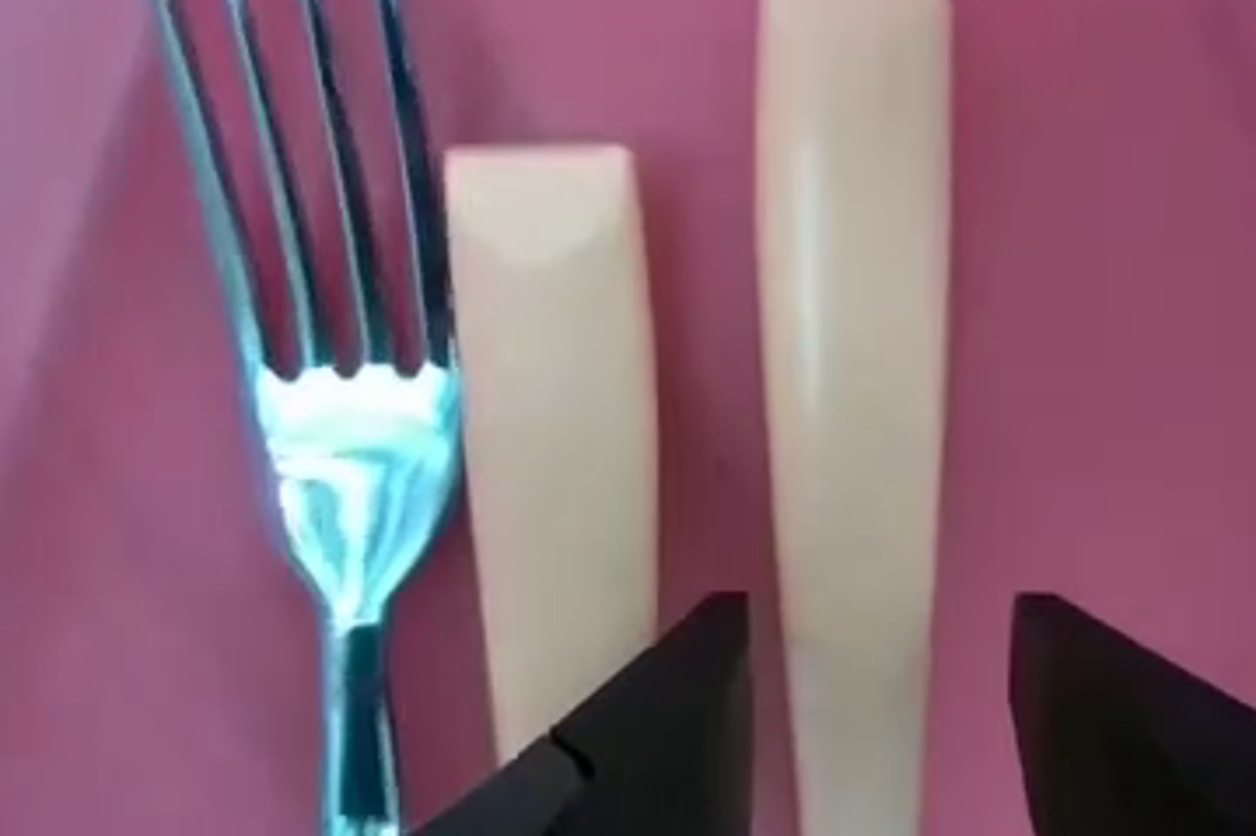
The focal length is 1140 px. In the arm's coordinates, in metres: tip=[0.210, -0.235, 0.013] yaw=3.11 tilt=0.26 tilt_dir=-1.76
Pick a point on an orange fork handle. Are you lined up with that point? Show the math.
Orange fork handle: pixel (851, 299)
Spot straight below the gripper: (882, 638)
Error right in the image ≈ -0.003 m
Error up in the image ≈ 0.033 m
Image right, in the arm's axes = (cos(yaw), sin(yaw)) = (cos(3.11), sin(3.11)) = (-1.000, 0.032)
Image up, in the arm's axes = (-sin(yaw), cos(yaw)) = (-0.032, -1.000)
Move = error right × image right + error up × image up = -0.003 × (-1.000, 0.032) + 0.033 × (-0.032, -1.000) = (0.002, -0.033) m
New position = tip + move = (0.210, -0.235) + (0.002, -0.033) = (0.212, -0.268) m
Distance to move = √(0.002² + (-0.033)²) = 0.033 m
Lined up (within 0.02 m)? 0.033 ≥ 0.02, so no
